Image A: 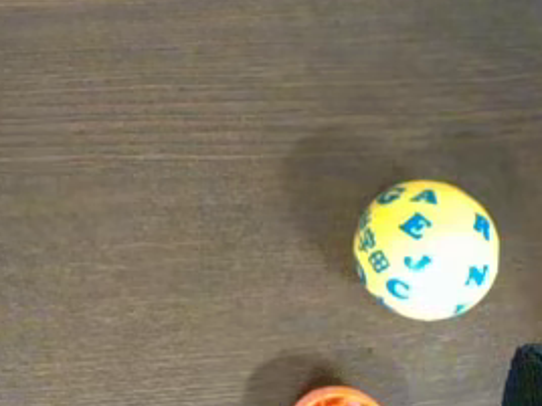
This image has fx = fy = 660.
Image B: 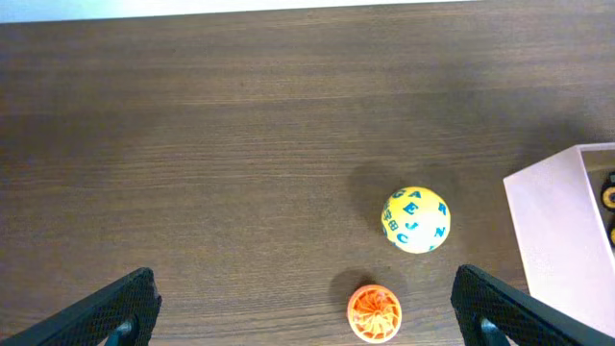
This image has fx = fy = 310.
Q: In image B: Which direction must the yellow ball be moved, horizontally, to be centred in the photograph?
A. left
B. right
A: A.
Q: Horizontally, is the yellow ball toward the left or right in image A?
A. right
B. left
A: A.
